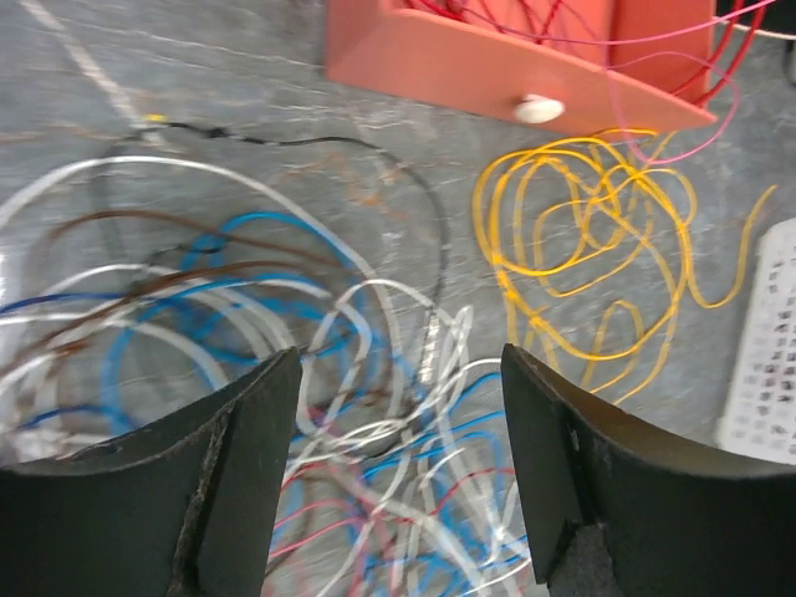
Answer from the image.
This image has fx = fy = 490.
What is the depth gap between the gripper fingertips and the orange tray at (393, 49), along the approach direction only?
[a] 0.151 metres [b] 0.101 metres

[b] 0.101 metres

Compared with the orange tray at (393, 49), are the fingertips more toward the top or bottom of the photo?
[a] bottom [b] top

[a] bottom

